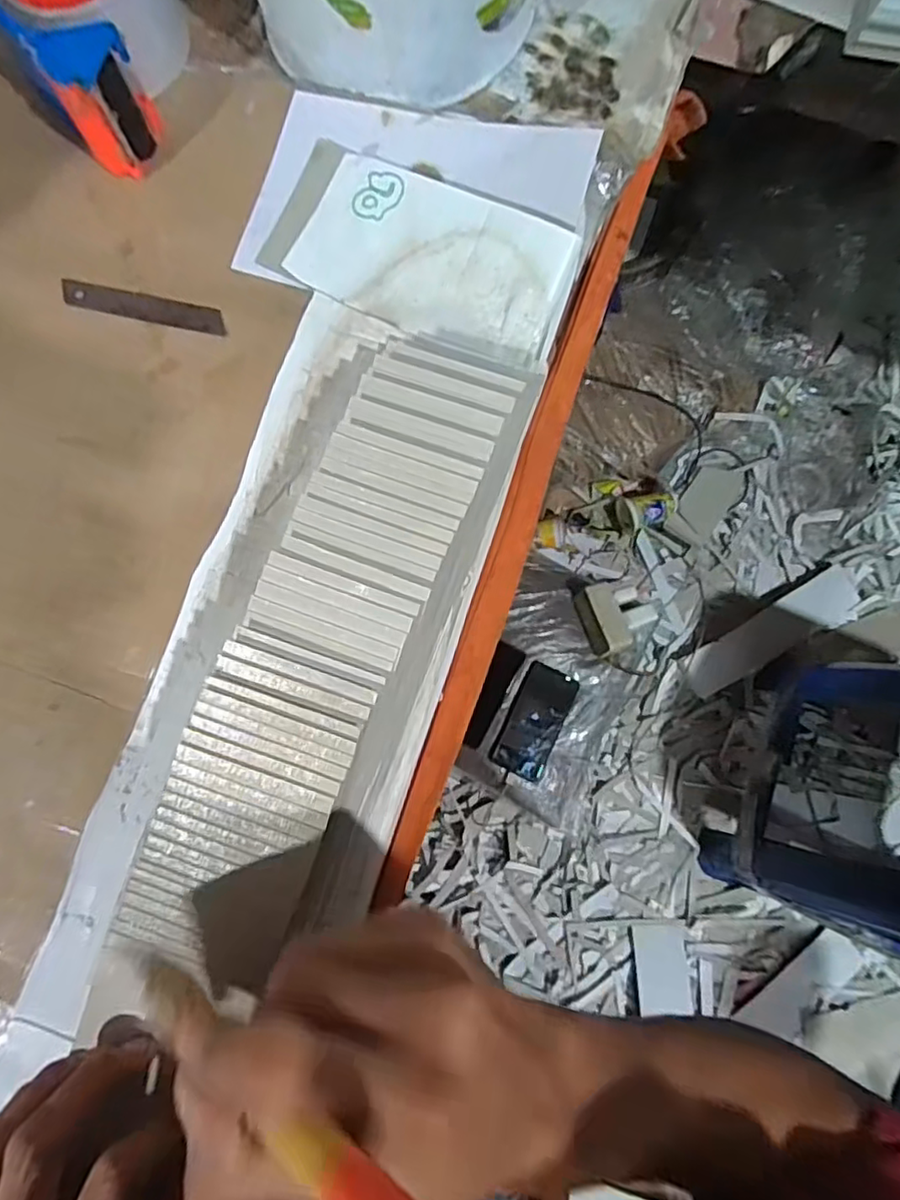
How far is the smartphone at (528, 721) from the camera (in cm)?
94.5
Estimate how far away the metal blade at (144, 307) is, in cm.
37.6
